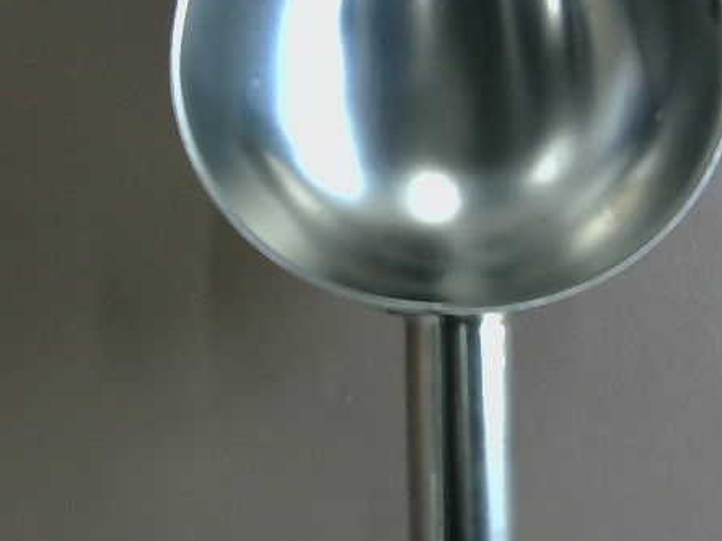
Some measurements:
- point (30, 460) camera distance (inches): 7.9
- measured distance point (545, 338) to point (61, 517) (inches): 5.4
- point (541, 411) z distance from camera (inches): 8.0
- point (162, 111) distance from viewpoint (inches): 7.8
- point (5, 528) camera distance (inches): 7.9
